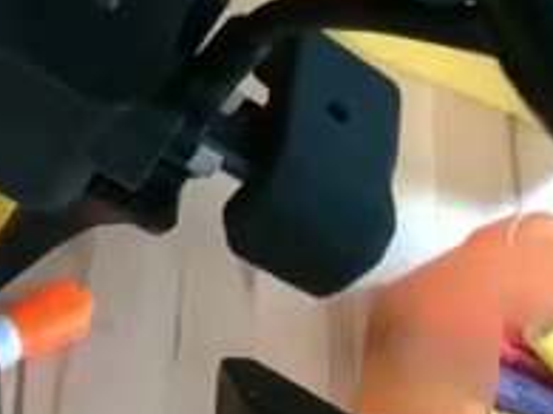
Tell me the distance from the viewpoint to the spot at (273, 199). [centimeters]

The picture puts the spot at (273, 199) at a depth of 20.9 cm.

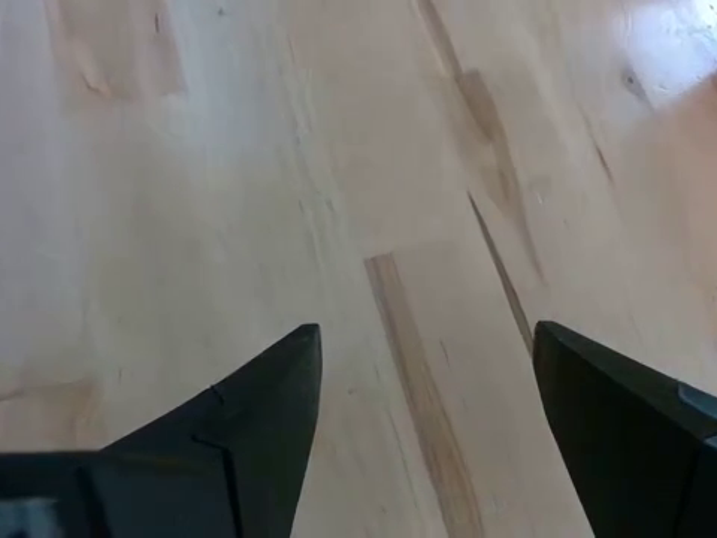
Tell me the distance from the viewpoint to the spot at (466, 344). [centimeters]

The picture puts the spot at (466, 344) at a depth of 15.7 cm.

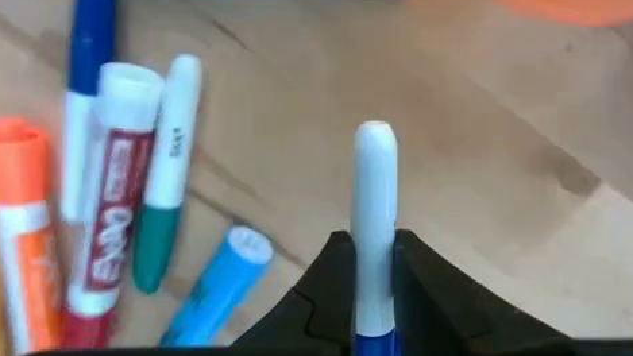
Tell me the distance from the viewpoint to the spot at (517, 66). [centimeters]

The picture puts the spot at (517, 66) at a depth of 12.5 cm.

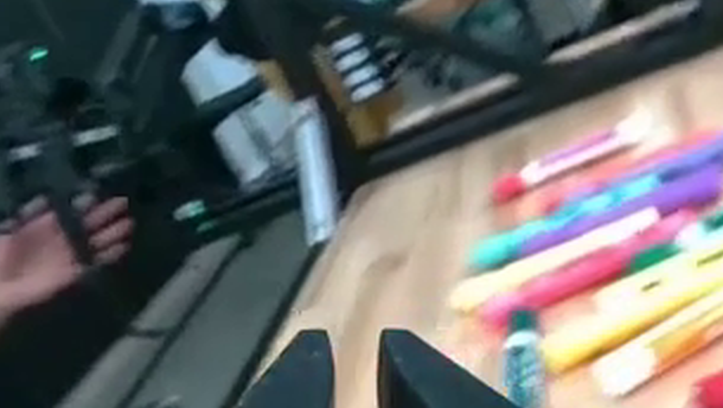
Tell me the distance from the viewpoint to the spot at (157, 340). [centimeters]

The picture puts the spot at (157, 340) at a depth of 295.6 cm.

